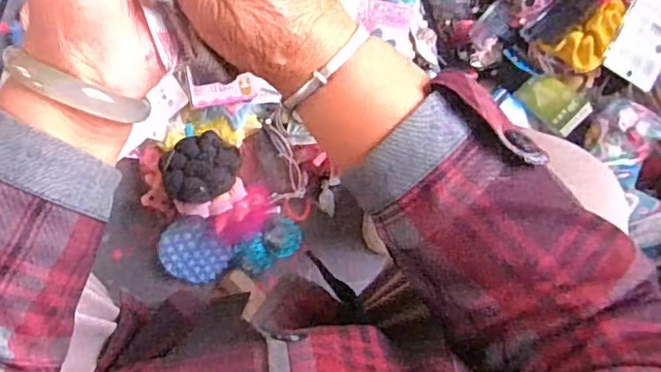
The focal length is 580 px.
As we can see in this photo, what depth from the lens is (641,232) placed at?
0.88m

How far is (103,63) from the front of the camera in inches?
10.56

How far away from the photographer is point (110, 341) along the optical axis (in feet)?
1.32

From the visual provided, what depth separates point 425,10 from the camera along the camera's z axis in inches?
32.46

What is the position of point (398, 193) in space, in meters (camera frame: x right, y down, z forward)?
(0.035, 0.004, 0.314)

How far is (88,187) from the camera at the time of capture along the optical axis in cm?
28.1

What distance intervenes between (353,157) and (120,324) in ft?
0.76

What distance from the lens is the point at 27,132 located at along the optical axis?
0.26 meters

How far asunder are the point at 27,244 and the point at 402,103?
0.657ft

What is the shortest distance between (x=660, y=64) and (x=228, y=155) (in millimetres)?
596

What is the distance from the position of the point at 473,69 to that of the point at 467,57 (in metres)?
0.02

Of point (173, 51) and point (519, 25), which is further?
point (519, 25)

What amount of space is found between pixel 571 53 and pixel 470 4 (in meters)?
0.15

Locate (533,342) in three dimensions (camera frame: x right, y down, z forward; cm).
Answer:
(10.6, 8.3, 32.2)

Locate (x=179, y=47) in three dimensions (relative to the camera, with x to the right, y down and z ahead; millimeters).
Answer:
(-78, -71, 293)

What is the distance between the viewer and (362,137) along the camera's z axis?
1.011ft

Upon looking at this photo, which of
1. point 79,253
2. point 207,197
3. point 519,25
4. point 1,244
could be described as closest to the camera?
point 1,244

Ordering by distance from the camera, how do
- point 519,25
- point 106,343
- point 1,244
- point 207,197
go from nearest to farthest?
1. point 1,244
2. point 106,343
3. point 207,197
4. point 519,25

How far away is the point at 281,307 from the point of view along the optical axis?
41.6 centimetres

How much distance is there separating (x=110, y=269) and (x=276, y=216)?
0.24 metres

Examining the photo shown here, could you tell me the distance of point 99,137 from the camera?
0.28 m

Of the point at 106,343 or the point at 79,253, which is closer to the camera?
the point at 79,253

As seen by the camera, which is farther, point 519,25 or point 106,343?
point 519,25
